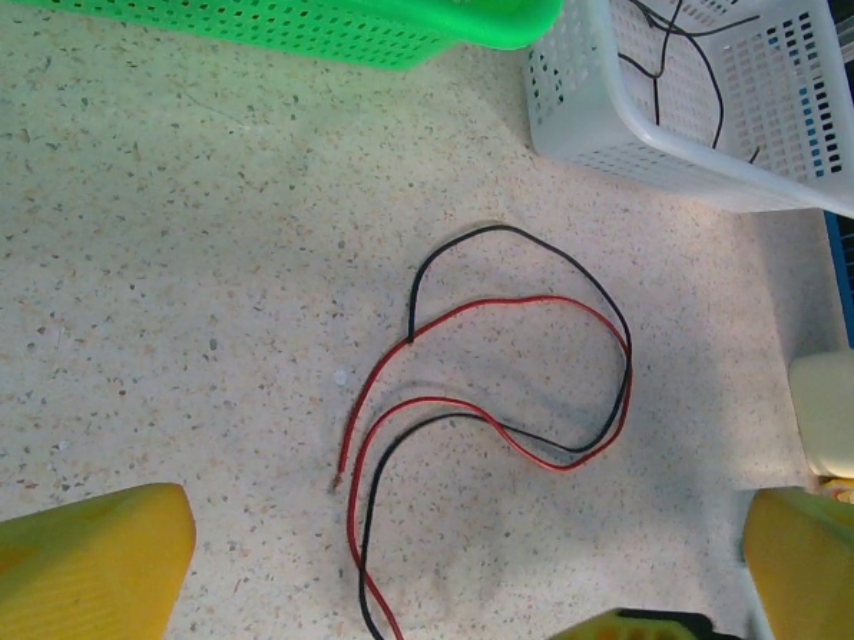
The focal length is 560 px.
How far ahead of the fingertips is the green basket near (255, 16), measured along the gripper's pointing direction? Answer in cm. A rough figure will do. 21 centimetres
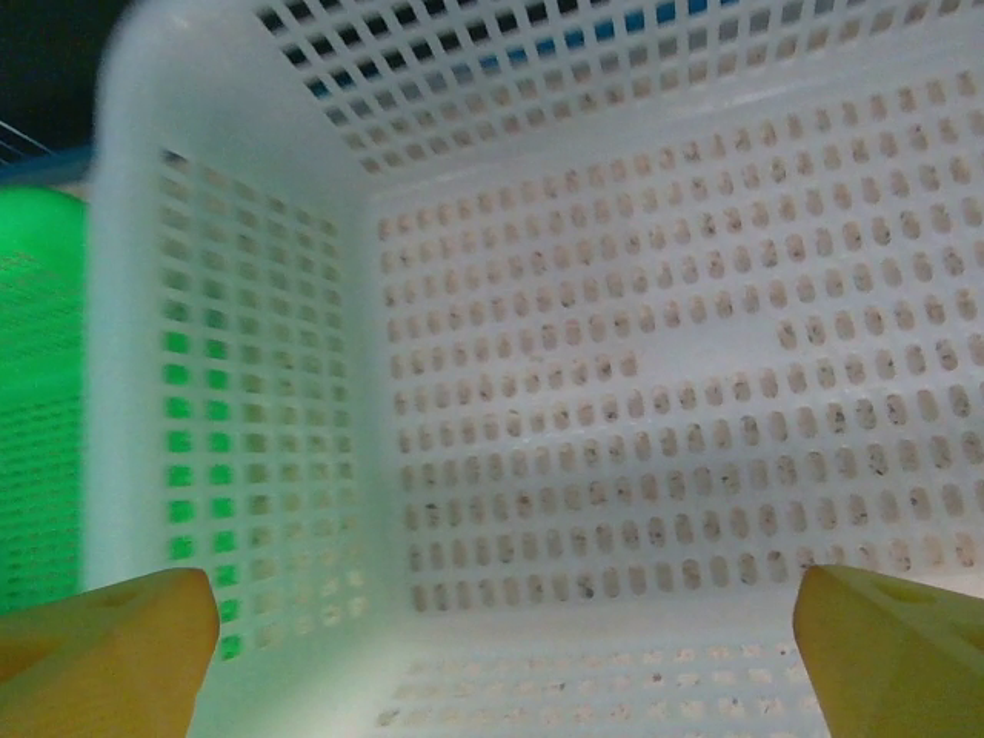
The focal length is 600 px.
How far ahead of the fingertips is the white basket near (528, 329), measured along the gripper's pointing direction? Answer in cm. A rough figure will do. 16 centimetres
